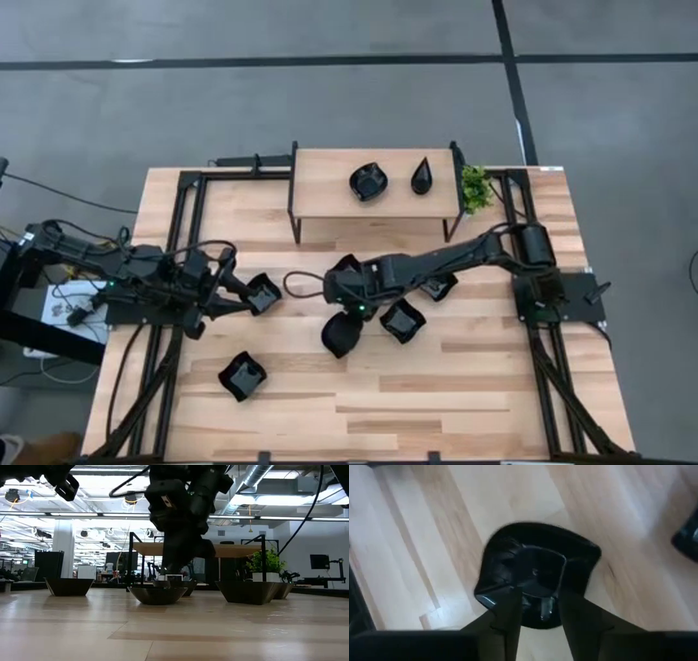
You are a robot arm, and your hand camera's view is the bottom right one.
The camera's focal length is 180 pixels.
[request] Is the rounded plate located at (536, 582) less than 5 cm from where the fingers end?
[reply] yes
